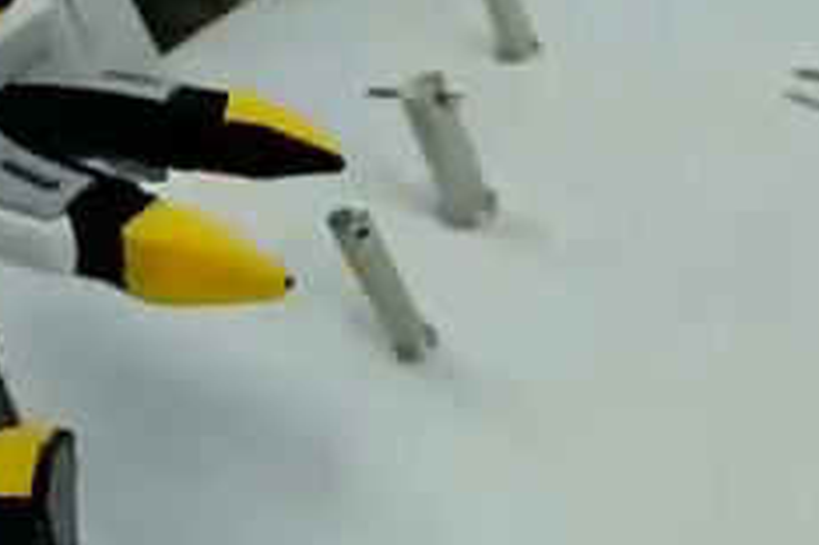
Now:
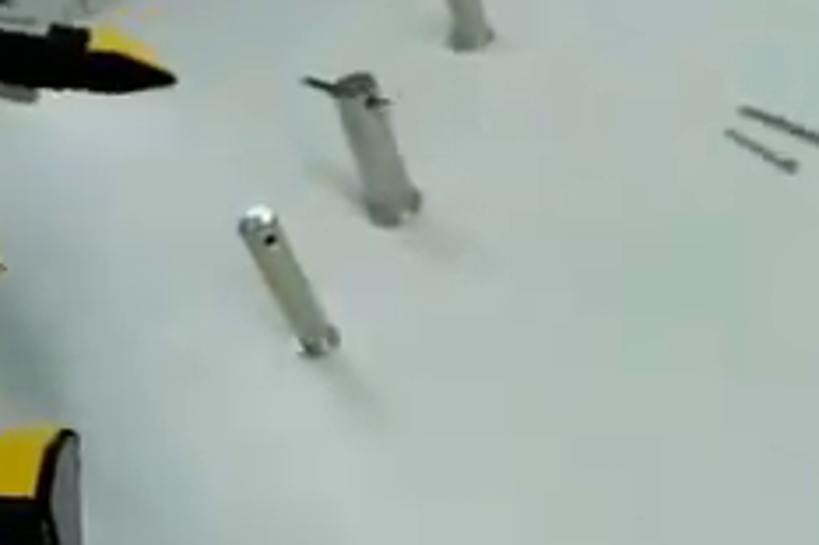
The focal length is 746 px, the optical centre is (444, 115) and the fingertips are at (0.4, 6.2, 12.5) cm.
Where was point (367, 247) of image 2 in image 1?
[450, 248]
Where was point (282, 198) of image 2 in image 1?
[366, 201]
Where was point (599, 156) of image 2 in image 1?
[665, 135]
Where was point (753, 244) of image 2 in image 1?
out of view
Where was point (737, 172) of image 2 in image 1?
[802, 129]
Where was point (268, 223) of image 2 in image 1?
[359, 214]
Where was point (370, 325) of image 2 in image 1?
[463, 325]
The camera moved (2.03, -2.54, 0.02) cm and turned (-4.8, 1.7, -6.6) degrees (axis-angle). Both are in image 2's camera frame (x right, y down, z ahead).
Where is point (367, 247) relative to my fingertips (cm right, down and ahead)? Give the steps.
Same point in image 1: (450, 248)
Lens distortion: small
Without the rotation = (450, 248) rotated by (4.8, -1.7, 6.6) degrees = (416, 183)
Parallax in y = 183 - 247 = -64 px
Pixels from centre = 183 - 115 = 68 px
Depth = (focal length · move down - pixels from centre · move ahead) / parallax = (746 · (-2.54) - 68 · 0.02) / (-64) = (-1894.84 - 1.36) / (-64) = -1896.2 / (-64) = 29.6 cm
Right of the camera = (x - centre x) · depth / focal length = (367 - 444) · 29.6 / 746 = -3.1 cm
Down from the camera = (y - centre y) · depth / focal length = (247 - 115) · 29.6 / 746 = 5.2 cm
From the fingertips = (right, down, depth) - fingertips = (-3.1, 5.2, 29.6) - (0.4, 6.2, 12.5) = (-3.5, -1.0, 17.1) cm
Between the fingers? no
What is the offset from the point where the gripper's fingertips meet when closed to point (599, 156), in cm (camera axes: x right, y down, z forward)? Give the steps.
Same point in image 1: (665, 135)
Lens distortion: small
Without the rotation = (665, 135) rotated by (4.8, -1.7, 6.6) degrees = (641, 96)
Parallax in y = 96 - 156 = -60 px
Pixels from centre = 96 - 115 = -19 px
Depth = (focal length · move down - pixels from centre · move ahead) / parallax = (746 · (-2.54) - (-19) · 0.02) / (-60) = (-1894.84 - (-0.38)) / (-60) = -1894.46 / (-60) = 31.6 cm
Right of the camera = (x - centre x) · depth / focal length = (599 - 444) · 31.6 / 746 = 6.6 cm
Down from the camera = (y - centre y) · depth / focal length = (156 - 115) · 31.6 / 746 = 1.7 cm
From the fingertips = (right, down, depth) - fingertips = (6.6, 1.7, 31.6) - (0.4, 6.2, 12.5) = (6.2, -4.5, 19.1) cm
Between the fingers? no
